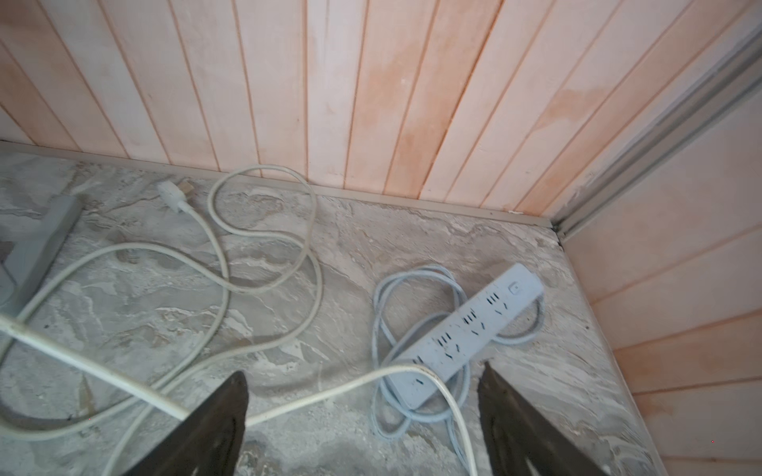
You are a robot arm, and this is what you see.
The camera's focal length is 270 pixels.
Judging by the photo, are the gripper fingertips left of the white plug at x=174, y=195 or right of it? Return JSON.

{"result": "right"}

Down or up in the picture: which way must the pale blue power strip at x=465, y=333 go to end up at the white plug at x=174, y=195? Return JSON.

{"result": "up"}

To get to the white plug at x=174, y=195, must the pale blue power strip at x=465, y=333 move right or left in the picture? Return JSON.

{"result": "left"}

